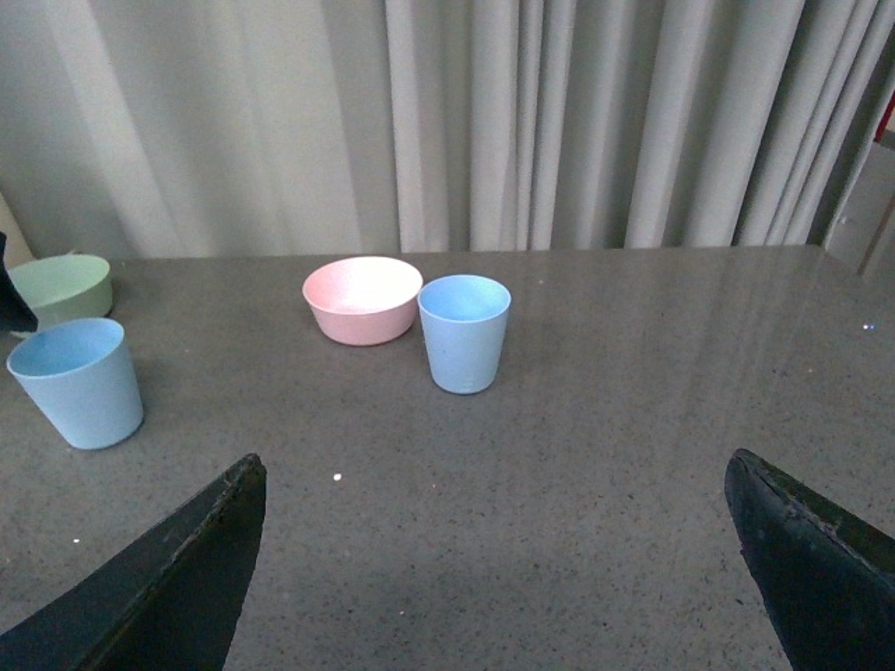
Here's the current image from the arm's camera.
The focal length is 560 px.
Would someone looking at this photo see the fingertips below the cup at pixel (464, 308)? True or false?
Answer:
True.
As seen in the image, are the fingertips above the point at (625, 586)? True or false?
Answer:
True.
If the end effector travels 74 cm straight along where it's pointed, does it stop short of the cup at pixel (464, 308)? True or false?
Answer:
False.
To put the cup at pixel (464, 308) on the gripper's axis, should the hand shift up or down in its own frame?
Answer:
Down.
